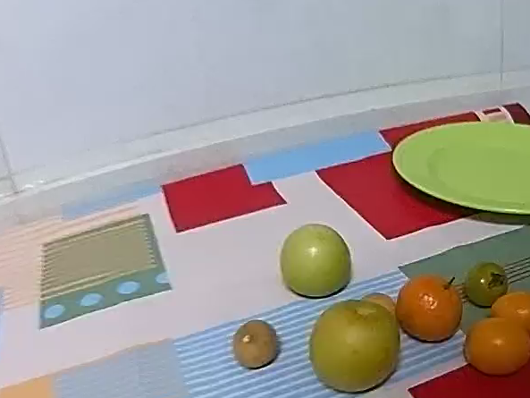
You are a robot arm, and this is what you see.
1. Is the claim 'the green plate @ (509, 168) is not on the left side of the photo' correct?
Yes
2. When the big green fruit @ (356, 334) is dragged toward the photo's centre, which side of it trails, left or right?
Right
